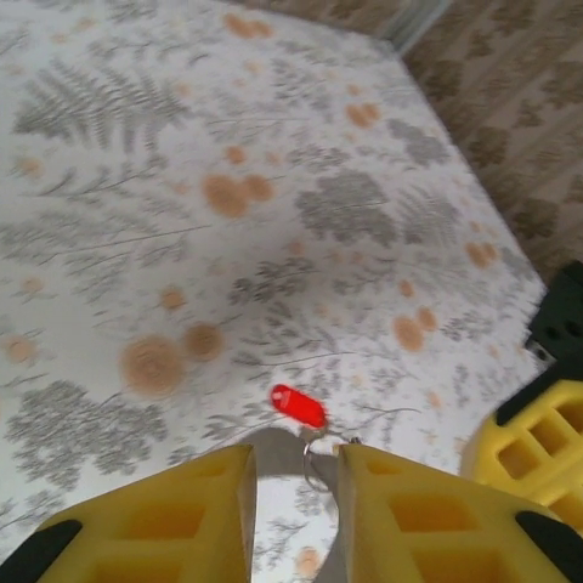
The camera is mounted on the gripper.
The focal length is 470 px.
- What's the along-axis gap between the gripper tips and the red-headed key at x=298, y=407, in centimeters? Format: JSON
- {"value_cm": 21.0}
